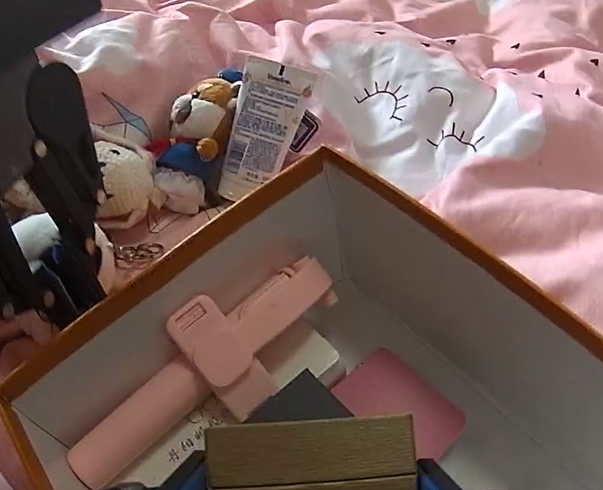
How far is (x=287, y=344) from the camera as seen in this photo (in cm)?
30.5

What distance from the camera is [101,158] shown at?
1.218 ft

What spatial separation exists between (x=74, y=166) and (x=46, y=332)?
0.291 feet

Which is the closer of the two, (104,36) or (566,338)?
(566,338)

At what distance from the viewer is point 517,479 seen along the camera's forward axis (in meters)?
0.261

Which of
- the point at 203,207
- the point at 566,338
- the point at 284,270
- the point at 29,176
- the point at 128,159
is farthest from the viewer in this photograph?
the point at 203,207

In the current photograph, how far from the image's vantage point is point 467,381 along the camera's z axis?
30.4 centimetres

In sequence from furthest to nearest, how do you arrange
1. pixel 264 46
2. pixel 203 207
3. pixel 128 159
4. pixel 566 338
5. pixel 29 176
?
pixel 264 46 > pixel 203 207 > pixel 128 159 > pixel 29 176 > pixel 566 338

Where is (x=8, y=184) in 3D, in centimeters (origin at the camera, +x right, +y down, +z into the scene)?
(-13.9, -3.4, 23.1)

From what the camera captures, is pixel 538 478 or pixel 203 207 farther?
pixel 203 207

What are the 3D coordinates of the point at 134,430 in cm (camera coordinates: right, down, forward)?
(-9.0, 9.6, 26.5)

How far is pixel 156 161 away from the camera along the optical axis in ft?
1.361

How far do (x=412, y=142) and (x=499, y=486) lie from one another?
0.283m

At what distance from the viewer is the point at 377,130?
0.456m

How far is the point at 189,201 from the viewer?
0.418 m

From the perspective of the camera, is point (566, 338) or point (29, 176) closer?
point (566, 338)

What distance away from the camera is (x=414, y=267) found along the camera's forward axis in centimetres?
28.5

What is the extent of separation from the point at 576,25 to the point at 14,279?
657mm

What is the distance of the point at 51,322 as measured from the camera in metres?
0.251

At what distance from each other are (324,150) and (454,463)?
0.187m

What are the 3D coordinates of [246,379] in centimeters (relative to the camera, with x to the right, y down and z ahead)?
(-2.9, 6.9, 27.4)

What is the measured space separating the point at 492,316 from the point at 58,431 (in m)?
0.232

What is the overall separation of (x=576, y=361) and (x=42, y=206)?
0.284 metres
